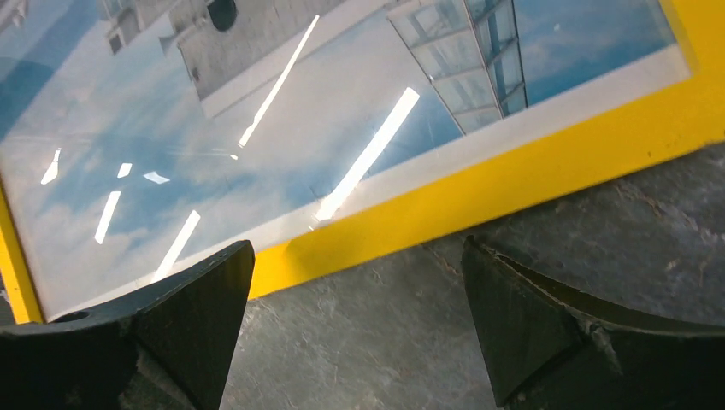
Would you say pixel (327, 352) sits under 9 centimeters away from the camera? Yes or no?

no

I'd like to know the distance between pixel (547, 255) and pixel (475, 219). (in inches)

1.2 inches

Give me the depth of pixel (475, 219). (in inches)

5.6 inches

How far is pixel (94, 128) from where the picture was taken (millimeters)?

233 millimeters

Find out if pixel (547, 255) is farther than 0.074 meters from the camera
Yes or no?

yes

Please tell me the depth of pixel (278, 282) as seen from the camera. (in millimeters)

188 millimeters

